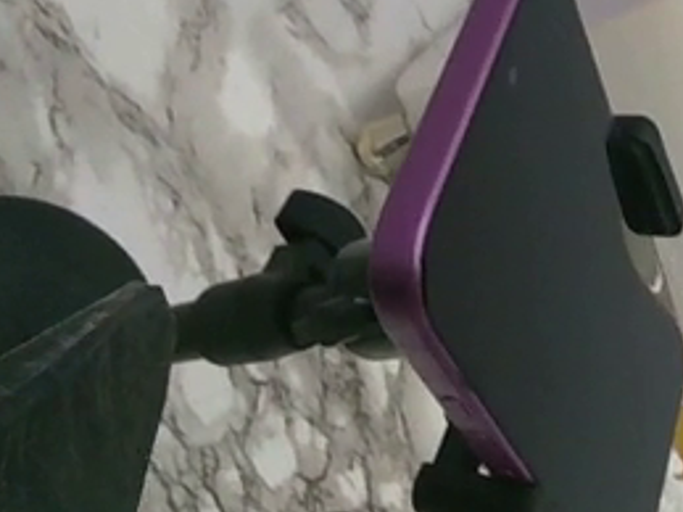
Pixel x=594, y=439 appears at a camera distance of 200mm.
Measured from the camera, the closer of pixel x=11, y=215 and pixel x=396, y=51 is pixel x=11, y=215.
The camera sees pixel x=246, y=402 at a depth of 430mm.
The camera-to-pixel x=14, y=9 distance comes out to 389mm.
